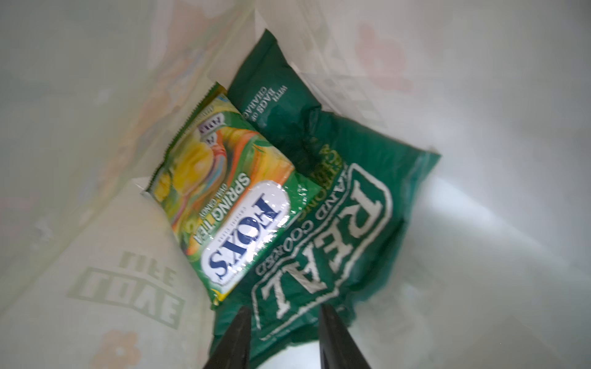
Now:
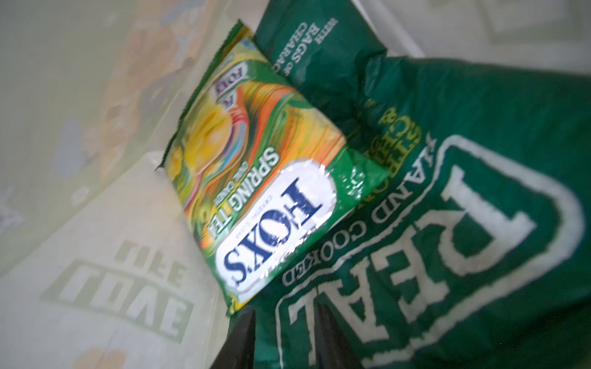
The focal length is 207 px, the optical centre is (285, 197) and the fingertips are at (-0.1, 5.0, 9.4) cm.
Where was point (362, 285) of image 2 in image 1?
[310, 260]
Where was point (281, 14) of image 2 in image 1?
[247, 79]
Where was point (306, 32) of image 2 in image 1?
[266, 93]
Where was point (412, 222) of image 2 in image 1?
[336, 215]
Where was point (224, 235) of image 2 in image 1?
[209, 240]
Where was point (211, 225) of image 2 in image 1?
[197, 234]
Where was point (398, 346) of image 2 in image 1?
[331, 289]
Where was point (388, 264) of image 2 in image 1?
[323, 243]
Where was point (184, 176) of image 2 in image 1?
[173, 197]
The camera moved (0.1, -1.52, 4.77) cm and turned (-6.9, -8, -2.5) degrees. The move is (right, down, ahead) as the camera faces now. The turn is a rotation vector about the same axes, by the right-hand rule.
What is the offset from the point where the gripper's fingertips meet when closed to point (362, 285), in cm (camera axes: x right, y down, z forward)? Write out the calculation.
Same point in image 1: (310, 260)
Lens distortion: small
Corrected for the turn = (310, 260) rotated by (6.9, 8, 2.5) degrees = (337, 236)
Disparity in y = 236 - 285 = -49 px
Pixels from centre = 236 - 197 = 39 px
Depth = (focal length · move down - pixels from centre · move ahead) / disparity = (207 · (-1.52) - 39 · 4.77) / (-49) = (-314.64 - 186.03) / (-49) = -500.67 / (-49) = 10.2 cm
Right of the camera ≈ 3.8 cm
Down from the camera ≈ 4.0 cm
From the fingertips = (right, down, depth) - fingertips = (3.8, 4.0, 10.2) - (-0.1, 5.0, 9.4) = (3.9, -1.0, 0.8) cm
Would the fingertips close on that exact spot? maybe
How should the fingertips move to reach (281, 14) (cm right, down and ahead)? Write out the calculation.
Same point in image 1: (247, 79)
Lens distortion: small
Corrected for the turn = (247, 79) rotated by (6.9, 8, 2.5) degrees = (281, 44)
Disparity in y = 44 - 14 = 30 px
Pixels from centre = 44 - 197 = -153 px
Depth = (focal length · move down - pixels from centre · move ahead) / disparity = (207 · (-1.52) - (-153) · 4.77) / 30 = (-314.64 - (-729.81)) / 30 = 415.17 / 30 = 13.8 cm
Right of the camera ≈ -0.3 cm
Down from the camera ≈ -11.4 cm
From the fingertips = (right, down, depth) - fingertips = (-0.3, -11.4, 13.8) - (-0.1, 5.0, 9.4) = (-0.2, -16.4, 4.4) cm
Would the fingertips close on that exact spot? no
